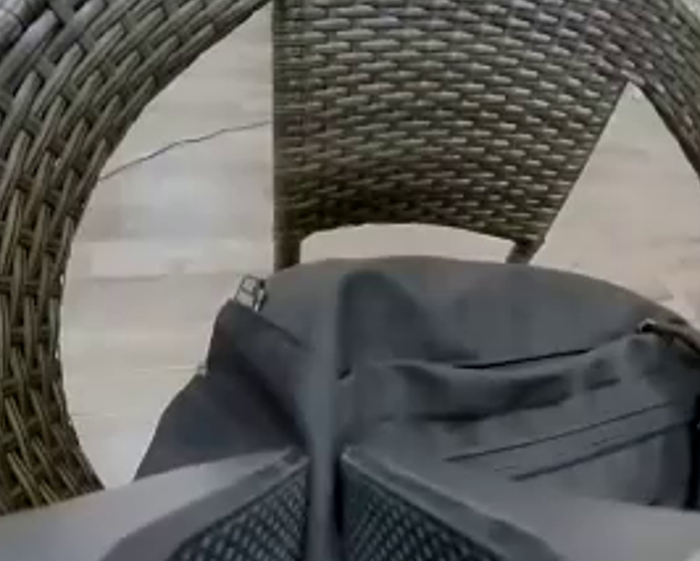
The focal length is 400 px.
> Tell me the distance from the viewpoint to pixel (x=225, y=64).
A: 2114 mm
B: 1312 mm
B
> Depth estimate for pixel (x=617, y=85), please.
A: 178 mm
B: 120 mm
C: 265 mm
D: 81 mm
C
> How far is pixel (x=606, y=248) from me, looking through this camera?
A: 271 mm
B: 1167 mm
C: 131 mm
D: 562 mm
B
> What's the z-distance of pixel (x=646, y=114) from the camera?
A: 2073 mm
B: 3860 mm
A
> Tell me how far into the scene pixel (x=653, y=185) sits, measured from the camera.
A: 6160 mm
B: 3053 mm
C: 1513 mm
C
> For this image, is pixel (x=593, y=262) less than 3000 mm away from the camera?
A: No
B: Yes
B
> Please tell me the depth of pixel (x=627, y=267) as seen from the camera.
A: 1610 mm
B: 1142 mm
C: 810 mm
B
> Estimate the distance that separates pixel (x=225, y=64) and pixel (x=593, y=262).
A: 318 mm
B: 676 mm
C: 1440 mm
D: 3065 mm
C
